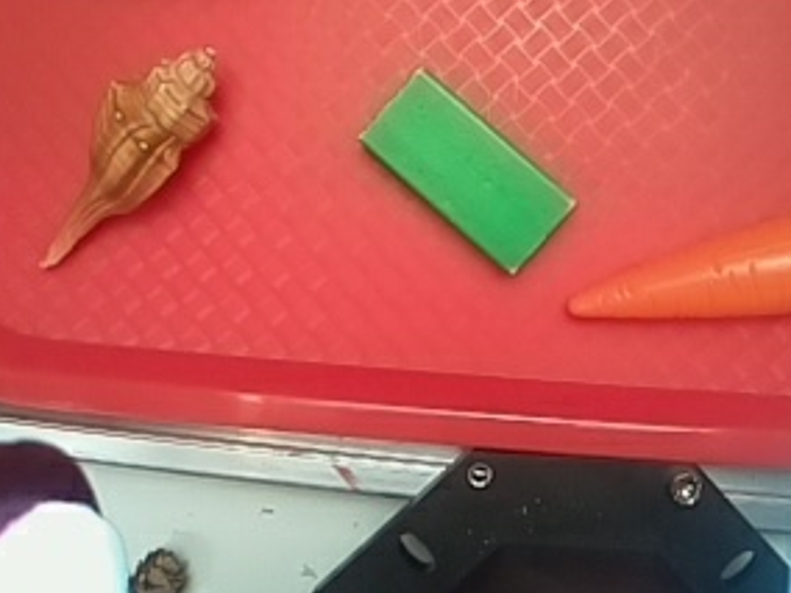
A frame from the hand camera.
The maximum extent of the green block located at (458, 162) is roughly 60 millimetres.
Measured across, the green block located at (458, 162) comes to 29 millimetres.
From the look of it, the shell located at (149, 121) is 262 millimetres from the camera.
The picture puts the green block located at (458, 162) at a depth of 271 millimetres.
